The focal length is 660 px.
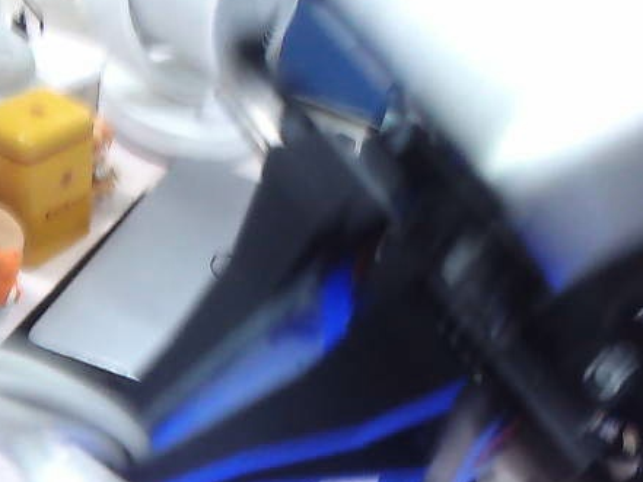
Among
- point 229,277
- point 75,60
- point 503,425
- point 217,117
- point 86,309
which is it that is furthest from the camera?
point 217,117

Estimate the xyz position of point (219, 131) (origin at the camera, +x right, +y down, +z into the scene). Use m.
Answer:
(-0.118, -0.126, 0.777)

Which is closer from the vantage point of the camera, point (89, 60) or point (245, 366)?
point (245, 366)

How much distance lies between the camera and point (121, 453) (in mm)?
124

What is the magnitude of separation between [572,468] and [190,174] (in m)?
0.667

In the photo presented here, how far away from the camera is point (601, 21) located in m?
0.062

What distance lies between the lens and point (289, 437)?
0.122m

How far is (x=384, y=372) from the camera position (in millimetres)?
121

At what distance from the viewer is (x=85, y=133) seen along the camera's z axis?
584 mm

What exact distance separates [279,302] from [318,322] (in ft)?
0.046

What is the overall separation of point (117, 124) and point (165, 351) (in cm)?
68.6

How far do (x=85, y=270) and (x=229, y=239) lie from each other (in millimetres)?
146

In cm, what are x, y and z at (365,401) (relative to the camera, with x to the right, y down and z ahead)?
(0.8, 3.0, 12.1)

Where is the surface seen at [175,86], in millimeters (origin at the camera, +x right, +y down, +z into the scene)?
(-167, -176, 774)

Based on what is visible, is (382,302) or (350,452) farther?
(350,452)

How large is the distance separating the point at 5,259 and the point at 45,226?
117 millimetres

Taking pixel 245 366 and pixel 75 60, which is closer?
pixel 245 366

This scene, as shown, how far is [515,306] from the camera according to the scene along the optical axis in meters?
0.128

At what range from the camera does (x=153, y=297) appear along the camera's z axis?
0.586m

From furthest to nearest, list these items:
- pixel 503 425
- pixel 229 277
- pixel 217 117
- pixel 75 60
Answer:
pixel 217 117, pixel 75 60, pixel 229 277, pixel 503 425

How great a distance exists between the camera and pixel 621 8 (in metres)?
0.061

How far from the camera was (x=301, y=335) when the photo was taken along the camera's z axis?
145mm

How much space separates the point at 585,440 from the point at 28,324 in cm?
51.3
